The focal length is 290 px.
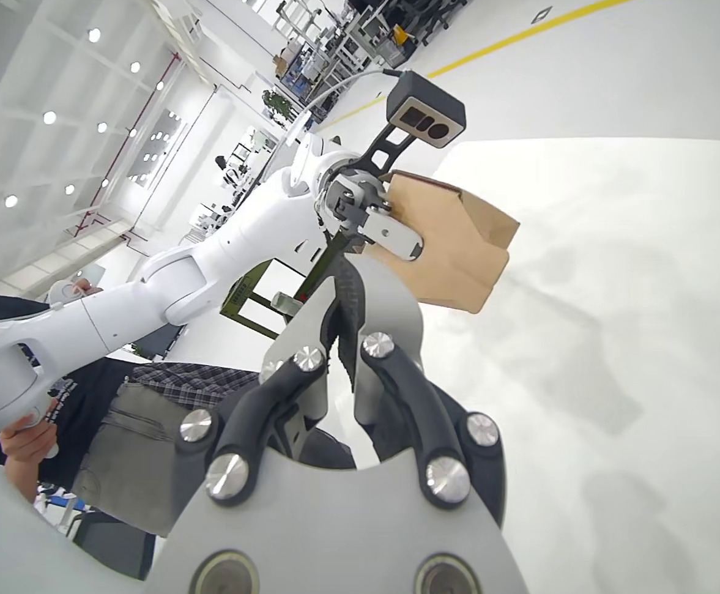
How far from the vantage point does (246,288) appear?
0.99 m

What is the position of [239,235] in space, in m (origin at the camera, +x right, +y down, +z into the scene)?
(-0.176, -0.088, 0.407)

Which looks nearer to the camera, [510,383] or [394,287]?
[394,287]

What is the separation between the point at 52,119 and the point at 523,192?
20.981ft

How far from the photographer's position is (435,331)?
0.47 meters

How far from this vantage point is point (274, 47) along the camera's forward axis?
14.996 feet

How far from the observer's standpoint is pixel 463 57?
8.011 feet

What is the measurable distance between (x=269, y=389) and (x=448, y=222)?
0.542 ft

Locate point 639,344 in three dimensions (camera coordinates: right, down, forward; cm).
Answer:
(25.5, 4.4, 26.1)

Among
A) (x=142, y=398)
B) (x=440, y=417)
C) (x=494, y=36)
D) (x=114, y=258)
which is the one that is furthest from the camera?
(x=114, y=258)

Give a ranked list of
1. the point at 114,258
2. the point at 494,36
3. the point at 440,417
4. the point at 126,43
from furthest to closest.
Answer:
the point at 114,258 → the point at 126,43 → the point at 494,36 → the point at 440,417

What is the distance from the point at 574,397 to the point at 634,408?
49 millimetres

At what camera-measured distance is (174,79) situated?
5340 millimetres

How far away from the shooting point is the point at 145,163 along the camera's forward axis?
5537 millimetres

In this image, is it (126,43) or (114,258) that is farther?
(114,258)

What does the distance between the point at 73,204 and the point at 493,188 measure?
7.66m

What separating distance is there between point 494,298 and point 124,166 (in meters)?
7.64

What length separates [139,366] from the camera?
68.6 centimetres

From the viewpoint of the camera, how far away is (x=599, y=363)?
0.28 meters

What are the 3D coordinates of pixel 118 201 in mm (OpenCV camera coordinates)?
(-5032, -1971, 5566)

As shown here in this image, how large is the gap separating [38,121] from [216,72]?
331.0 cm

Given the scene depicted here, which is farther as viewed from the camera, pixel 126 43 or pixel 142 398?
pixel 126 43

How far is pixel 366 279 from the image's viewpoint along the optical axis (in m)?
0.10
